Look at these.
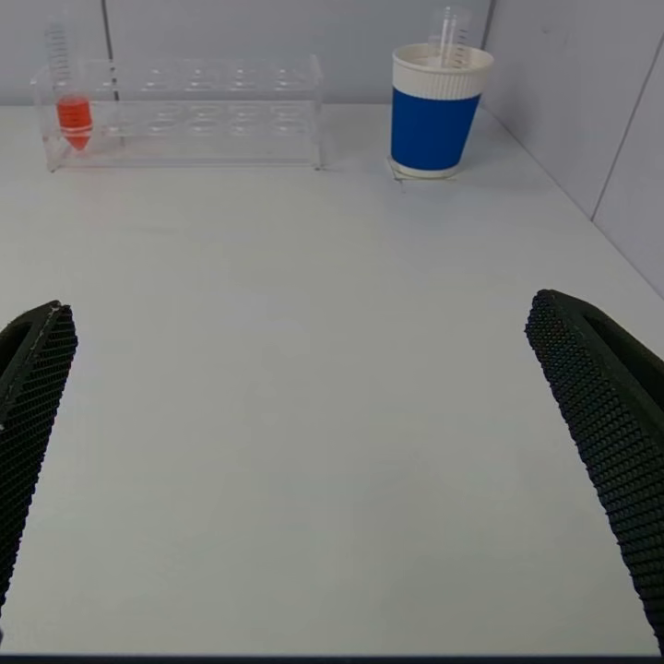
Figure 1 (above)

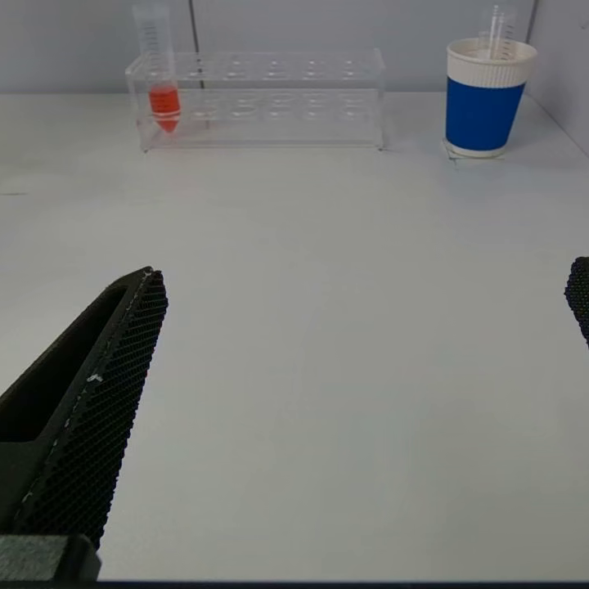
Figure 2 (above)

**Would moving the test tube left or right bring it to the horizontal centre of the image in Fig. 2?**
Right

